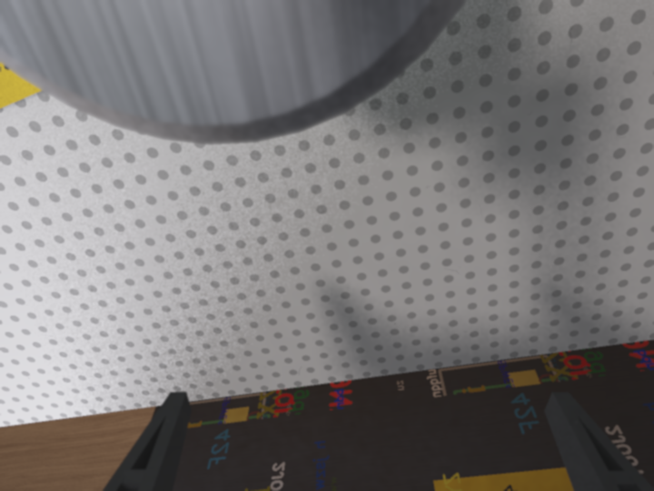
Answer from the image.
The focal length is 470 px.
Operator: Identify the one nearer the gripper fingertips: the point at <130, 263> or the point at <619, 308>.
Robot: the point at <130, 263>
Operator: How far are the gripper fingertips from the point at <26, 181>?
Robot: approximately 171 mm
